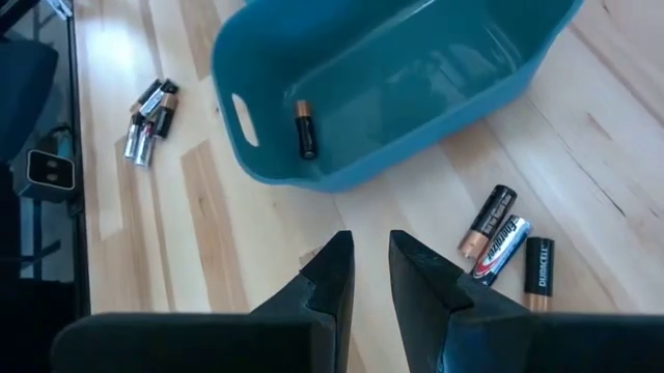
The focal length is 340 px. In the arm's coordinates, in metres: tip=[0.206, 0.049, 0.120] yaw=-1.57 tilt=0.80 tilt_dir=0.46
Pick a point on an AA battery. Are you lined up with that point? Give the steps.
AA battery: at (501, 200)
Spot straight below the gripper: (435, 277)
Offset right in the picture ≈ 0.045 m
Offset up in the picture ≈ 0.044 m
Picture right, in the arm's axes = (cos(yaw), sin(yaw)) = (cos(-1.57), sin(-1.57)) = (0.001, -1.000)
Picture up, in the arm's axes = (-sin(yaw), cos(yaw)) = (1.000, 0.001)
Move = offset right × picture right + offset up × picture up = 0.045 × (0.001, -1.000) + 0.044 × (1.000, 0.001) = (0.044, -0.045) m
Target = tip + move = (0.206, 0.049) + (0.044, -0.045) = (0.250, 0.004) m
Length of the move = √(0.044² + (-0.045)²) = 0.063 m
Lined up (within 0.02 m)? 0.063 ≥ 0.02, so no
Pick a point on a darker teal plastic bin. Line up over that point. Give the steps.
Darker teal plastic bin: at (402, 67)
Spot straight below the gripper: (435, 277)
Offset right in the picture ≈ -0.010 m
Offset up in the picture ≈ 0.162 m
Picture right, in the arm's axes = (cos(yaw), sin(yaw)) = (cos(-1.57), sin(-1.57)) = (0.001, -1.000)
Picture up, in the arm's axes = (-sin(yaw), cos(yaw)) = (1.000, 0.001)
Move = offset right × picture right + offset up × picture up = -0.010 × (0.001, -1.000) + 0.162 × (1.000, 0.001) = (0.162, 0.010) m
Target = tip + move = (0.206, 0.049) + (0.162, 0.010) = (0.368, 0.059) m
Length of the move = √(0.162² + 0.010²) = 0.162 m
Lined up to begin with (within 0.02 m)? 0.162 ≥ 0.02, so no
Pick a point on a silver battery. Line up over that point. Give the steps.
Silver battery: at (146, 139)
Spot straight below the gripper: (435, 277)
Offset right in the picture ≈ -0.282 m
Offset up in the picture ≈ 0.150 m
Picture right, in the arm's axes = (cos(yaw), sin(yaw)) = (cos(-1.57), sin(-1.57)) = (0.001, -1.000)
Picture up, in the arm's axes = (-sin(yaw), cos(yaw)) = (1.000, 0.001)
Move = offset right × picture right + offset up × picture up = -0.282 × (0.001, -1.000) + 0.150 × (1.000, 0.001) = (0.150, 0.282) m
Target = tip + move = (0.206, 0.049) + (0.150, 0.282) = (0.356, 0.331) m
Length of the move = √(0.150² + 0.282²) = 0.319 m
Lined up to begin with (within 0.02 m)? 0.319 ≥ 0.02, so no
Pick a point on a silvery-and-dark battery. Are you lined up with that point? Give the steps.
Silvery-and-dark battery: at (137, 118)
Spot straight below the gripper: (435, 277)
Offset right in the picture ≈ -0.300 m
Offset up in the picture ≈ 0.178 m
Picture right, in the arm's axes = (cos(yaw), sin(yaw)) = (cos(-1.57), sin(-1.57)) = (0.001, -1.000)
Picture up, in the arm's axes = (-sin(yaw), cos(yaw)) = (1.000, 0.001)
Move = offset right × picture right + offset up × picture up = -0.300 × (0.001, -1.000) + 0.178 × (1.000, 0.001) = (0.178, 0.300) m
Target = tip + move = (0.206, 0.049) + (0.178, 0.300) = (0.384, 0.349) m
Length of the move = √(0.178² + 0.300²) = 0.349 m
Lined up (within 0.02 m)? 0.349 ≥ 0.02, so no
